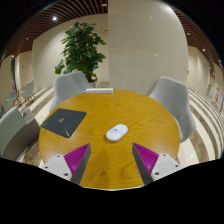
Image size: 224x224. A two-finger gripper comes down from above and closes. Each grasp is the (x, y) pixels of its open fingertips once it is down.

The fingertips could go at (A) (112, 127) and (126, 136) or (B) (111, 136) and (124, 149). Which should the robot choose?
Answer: A

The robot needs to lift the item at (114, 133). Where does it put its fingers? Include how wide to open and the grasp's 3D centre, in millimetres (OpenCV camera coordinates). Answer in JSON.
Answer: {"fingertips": [[107, 130], [123, 140]], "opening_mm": 87, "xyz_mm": [12, 100, 358]}

